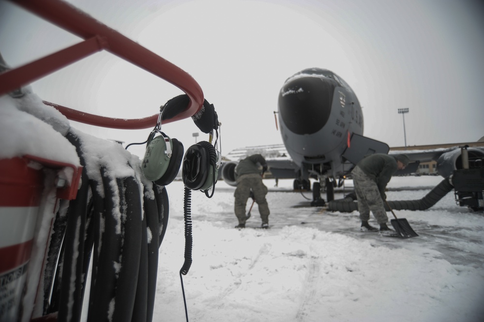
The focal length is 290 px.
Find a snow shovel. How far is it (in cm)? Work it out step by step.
Location: (401, 226)
Endpoints: (385, 200), (410, 237)
Span in pixels = sqrt((410 - 385)^2 + (237 - 200)^2) = 45 px
Real span ≈ 68.3 cm
Distance from the camera = focal length * real span / span in pixels = 290 * 68.3 / 45 = 440.2 cm
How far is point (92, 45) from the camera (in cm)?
142.1
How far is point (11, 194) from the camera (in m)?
1.32
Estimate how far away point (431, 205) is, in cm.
652.1
